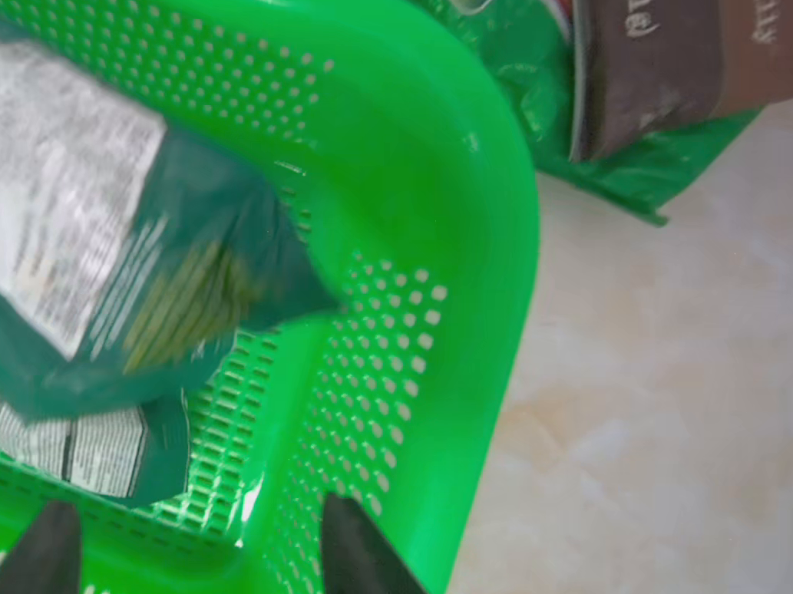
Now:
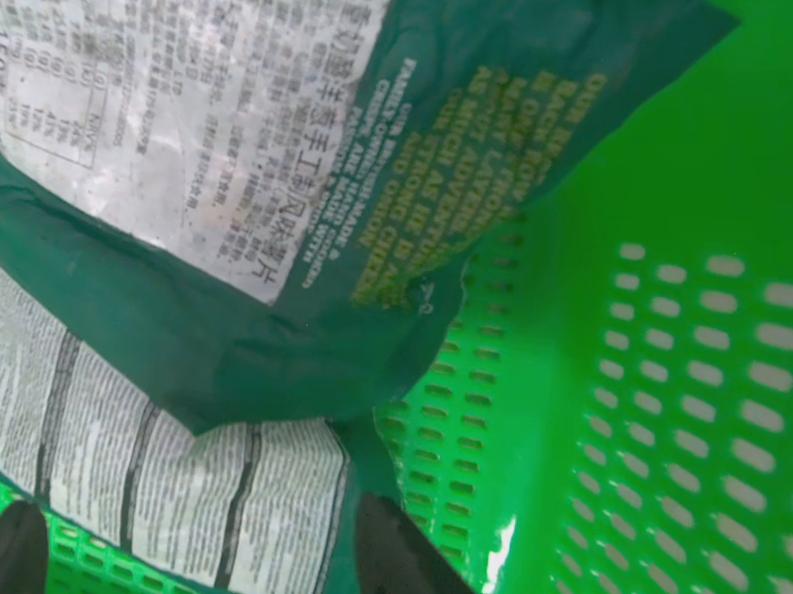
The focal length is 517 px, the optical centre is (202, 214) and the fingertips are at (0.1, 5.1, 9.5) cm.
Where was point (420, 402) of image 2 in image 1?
[222, 379]
